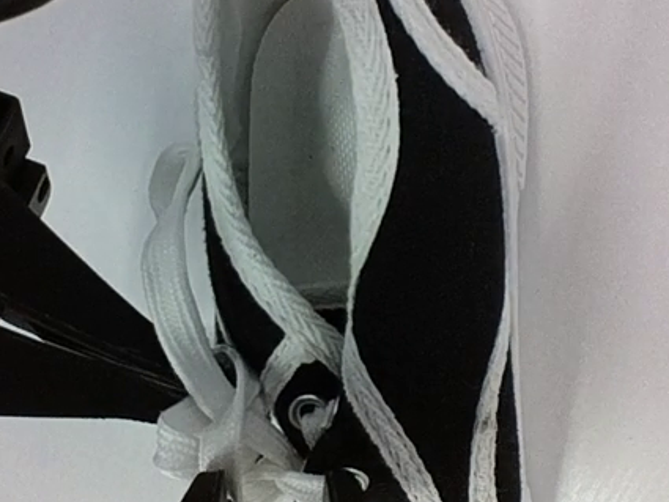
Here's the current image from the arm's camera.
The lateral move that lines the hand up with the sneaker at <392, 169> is 1.9 centimetres to the right.
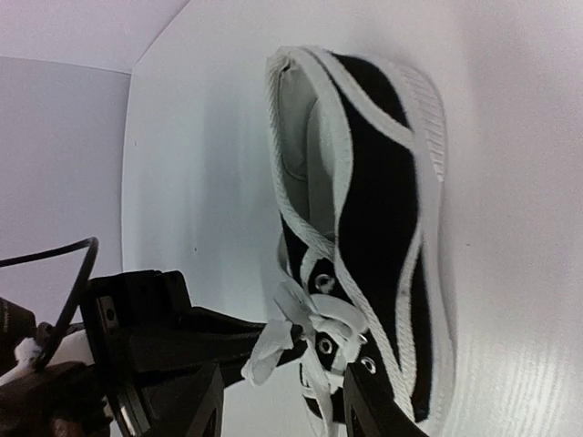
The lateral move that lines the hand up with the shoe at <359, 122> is 2.9 centimetres to the right.
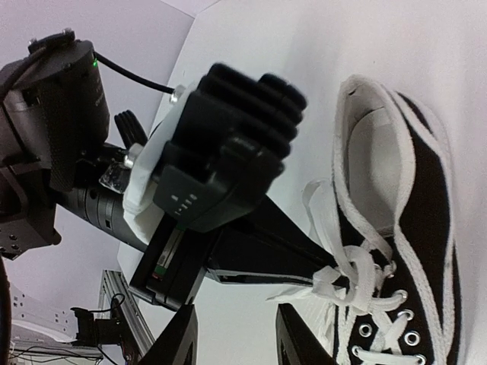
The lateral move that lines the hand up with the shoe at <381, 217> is 9.6 centimetres to the right.
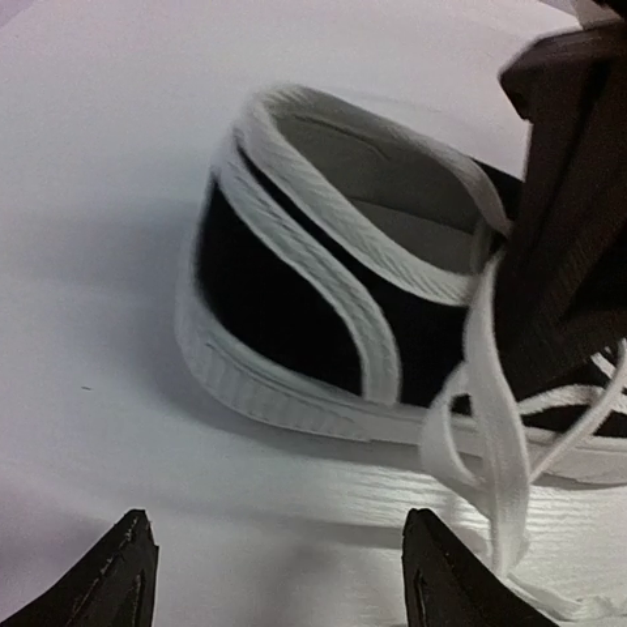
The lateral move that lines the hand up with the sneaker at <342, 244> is 1.2 centimetres to the right.
